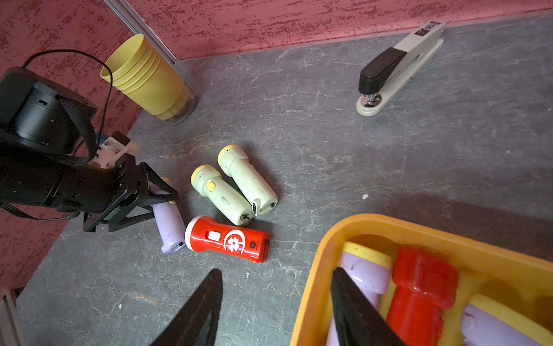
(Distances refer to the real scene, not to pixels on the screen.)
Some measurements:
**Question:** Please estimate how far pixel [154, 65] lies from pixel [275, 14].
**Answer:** My estimate is 273 millimetres.

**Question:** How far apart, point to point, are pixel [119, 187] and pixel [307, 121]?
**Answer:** It comes to 291 millimetres.

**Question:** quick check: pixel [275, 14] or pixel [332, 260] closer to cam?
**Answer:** That's pixel [332, 260].

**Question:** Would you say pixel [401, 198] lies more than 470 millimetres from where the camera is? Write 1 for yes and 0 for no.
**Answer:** 0

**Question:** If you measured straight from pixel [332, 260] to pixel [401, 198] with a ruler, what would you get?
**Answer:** It's about 113 millimetres.

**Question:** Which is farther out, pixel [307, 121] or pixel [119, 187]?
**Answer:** Pixel [307, 121], I'd say.

